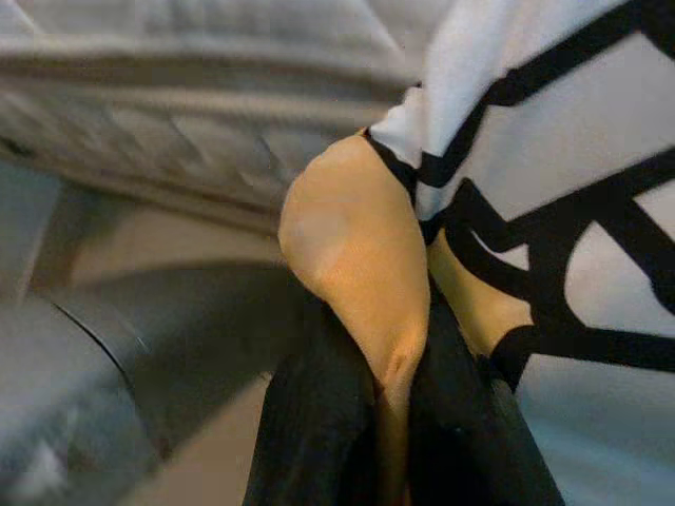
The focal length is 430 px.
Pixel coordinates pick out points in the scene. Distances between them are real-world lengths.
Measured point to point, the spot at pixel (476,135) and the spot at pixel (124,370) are 18 centimetres apart.
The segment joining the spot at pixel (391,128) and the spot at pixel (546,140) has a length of 3 centimetres.
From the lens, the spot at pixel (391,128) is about 8 centimetres away.
